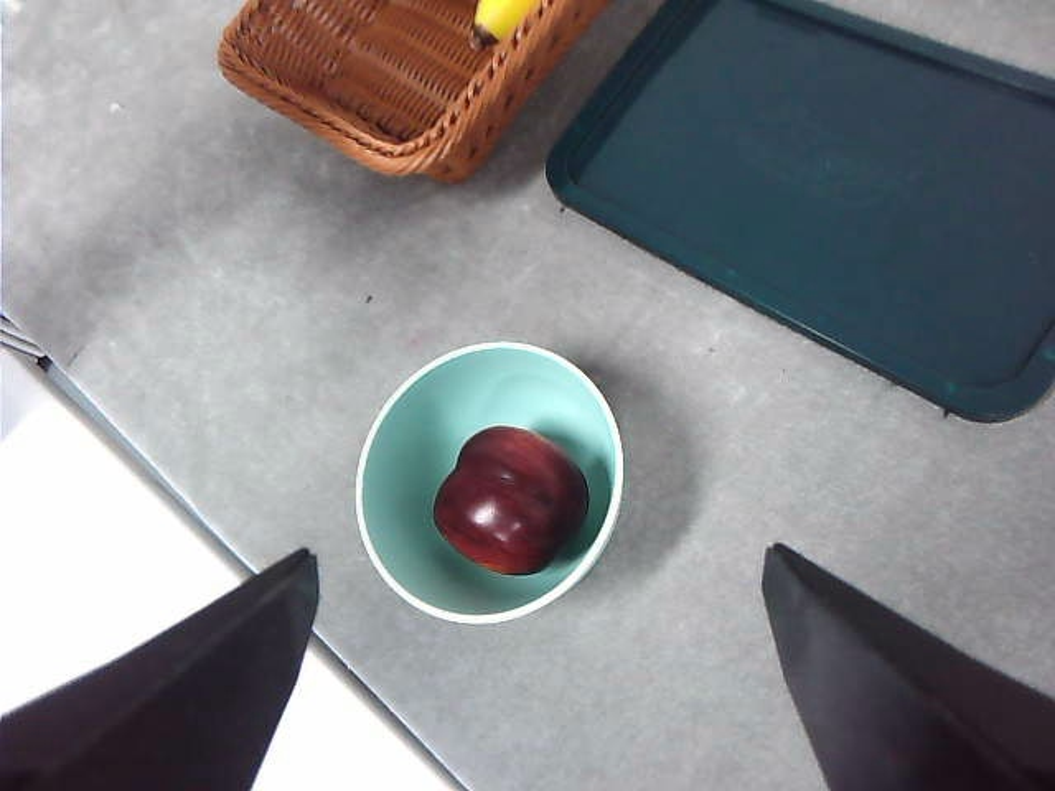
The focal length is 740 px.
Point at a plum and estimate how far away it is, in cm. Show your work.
Position in the image: (513, 500)
Edge pixels: (477, 564), (548, 440)
Span in pixels = √((548 - 477)² + (564 - 440)²) = 143 px
Real span ≈ 6.0 cm
Distance from the camera = focal length · real span / span in pixels = 740 · 6.0 / 143 = 31.0 cm
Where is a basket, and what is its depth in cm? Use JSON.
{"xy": [398, 74], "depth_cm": 46.7}
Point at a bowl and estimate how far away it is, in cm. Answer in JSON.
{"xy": [404, 470], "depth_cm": 34.4}
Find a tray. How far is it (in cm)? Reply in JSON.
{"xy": [825, 183], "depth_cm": 36.5}
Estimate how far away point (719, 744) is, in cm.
30.2
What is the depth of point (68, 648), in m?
0.406
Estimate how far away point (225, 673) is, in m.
0.092
